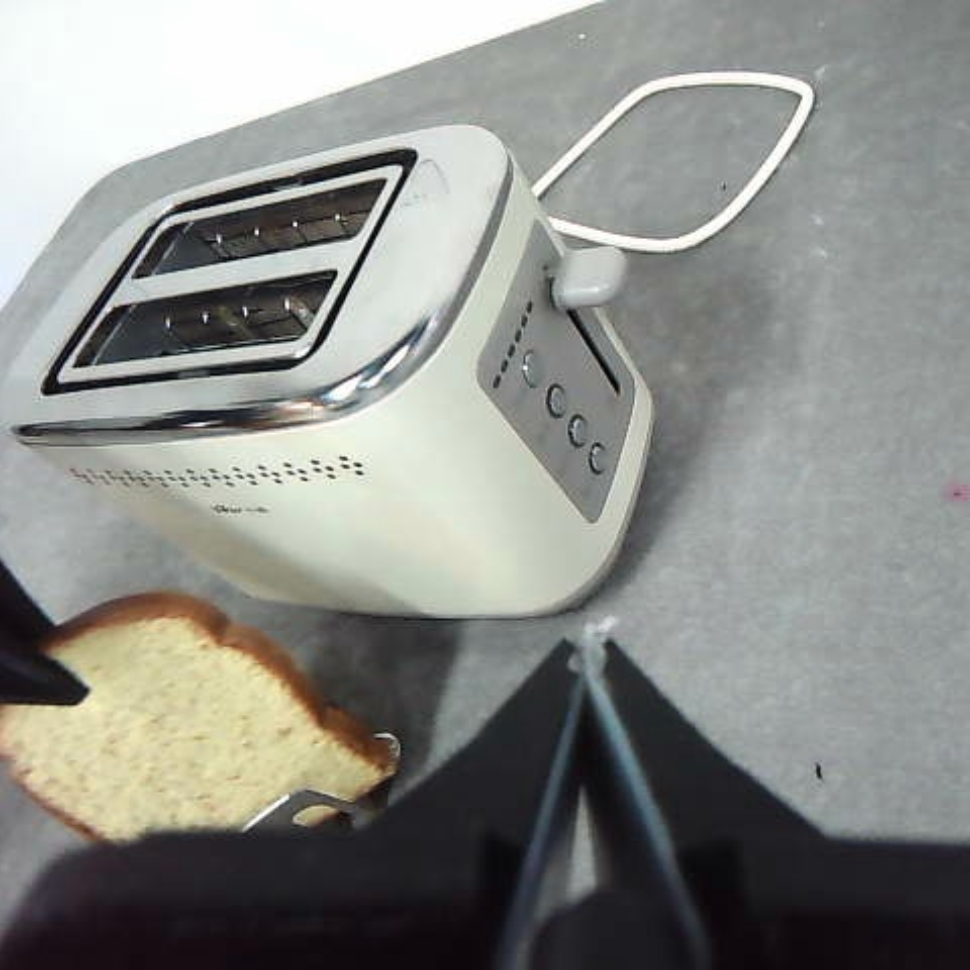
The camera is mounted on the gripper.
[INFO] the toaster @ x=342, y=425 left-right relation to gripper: left
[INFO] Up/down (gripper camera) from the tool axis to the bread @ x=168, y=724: down
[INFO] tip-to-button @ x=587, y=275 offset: 0 inches left, 1 inch up, 10 inches forward
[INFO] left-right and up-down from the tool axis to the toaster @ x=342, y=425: 3 inches left / 1 inch down
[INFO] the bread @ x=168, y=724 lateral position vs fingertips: 6 inches left
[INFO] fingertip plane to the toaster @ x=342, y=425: 8 inches
